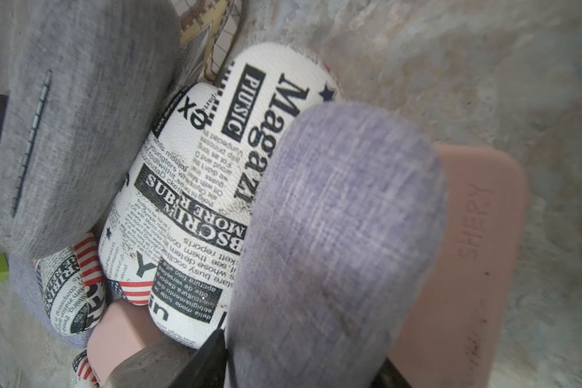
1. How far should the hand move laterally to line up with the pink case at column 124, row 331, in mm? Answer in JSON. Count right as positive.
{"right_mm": -121}
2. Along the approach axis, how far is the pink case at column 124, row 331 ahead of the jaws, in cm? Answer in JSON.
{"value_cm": 4.8}
